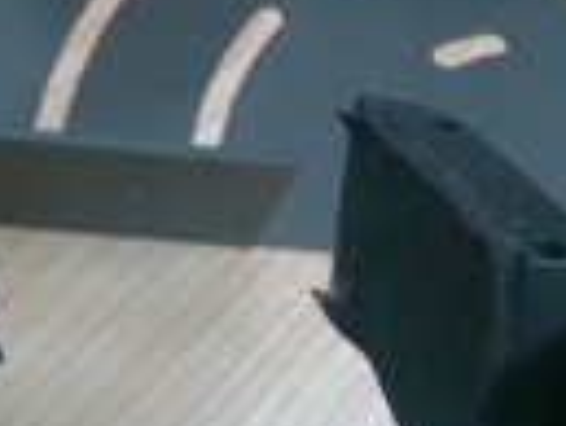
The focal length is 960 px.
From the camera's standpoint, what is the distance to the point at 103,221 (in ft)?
0.729

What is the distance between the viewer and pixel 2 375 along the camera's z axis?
0.206 meters

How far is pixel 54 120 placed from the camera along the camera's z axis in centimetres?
23.8

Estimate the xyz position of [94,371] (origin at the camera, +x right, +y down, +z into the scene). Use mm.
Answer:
(-42, 35, 213)

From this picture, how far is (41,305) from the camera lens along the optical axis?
216mm

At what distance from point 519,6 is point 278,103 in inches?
3.37

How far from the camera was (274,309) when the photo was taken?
232 mm

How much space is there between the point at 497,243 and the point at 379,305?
0.025 metres

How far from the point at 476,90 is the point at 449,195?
0.194 metres

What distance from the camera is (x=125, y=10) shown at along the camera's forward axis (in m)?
0.260

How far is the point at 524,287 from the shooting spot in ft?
0.268

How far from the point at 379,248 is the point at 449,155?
0.044ft

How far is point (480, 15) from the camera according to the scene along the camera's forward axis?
0.959ft

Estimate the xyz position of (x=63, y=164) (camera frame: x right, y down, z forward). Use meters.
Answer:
(-0.047, -0.010, 0.200)

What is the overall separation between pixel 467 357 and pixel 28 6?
0.197 m

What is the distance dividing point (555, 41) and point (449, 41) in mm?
32

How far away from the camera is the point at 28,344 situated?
21.1 cm

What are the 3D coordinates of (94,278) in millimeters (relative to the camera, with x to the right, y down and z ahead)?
(-45, 16, 223)
